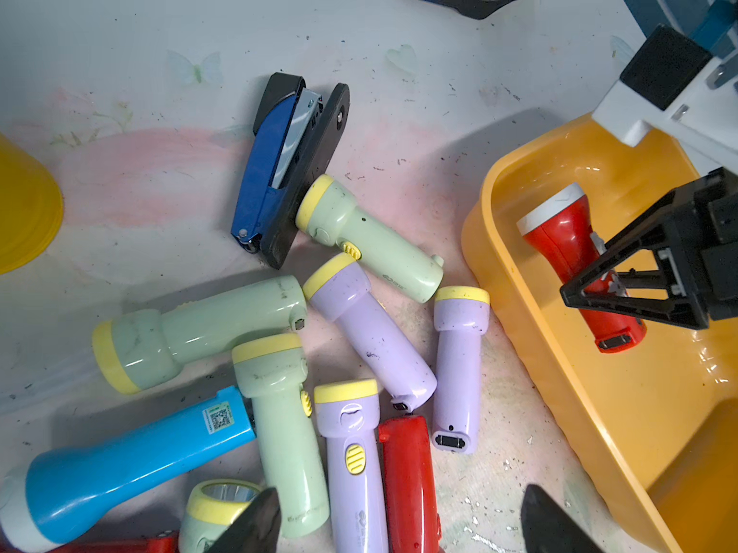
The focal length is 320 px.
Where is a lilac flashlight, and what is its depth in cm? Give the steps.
Position in the image: (460, 302)
Edges: (436, 369), (480, 370)
Size in pixels = sqrt((480 - 436)^2 + (370 - 369)^2) = 44 px
Actual size: about 3.4 cm
Distance from the camera = focal length * actual size / size in pixels = 320 * 3.4 / 44 = 24.7 cm
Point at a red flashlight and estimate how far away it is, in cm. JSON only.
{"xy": [556, 228], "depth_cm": 22.9}
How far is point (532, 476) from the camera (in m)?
0.286
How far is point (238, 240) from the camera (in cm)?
23.8
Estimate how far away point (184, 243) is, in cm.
24.5
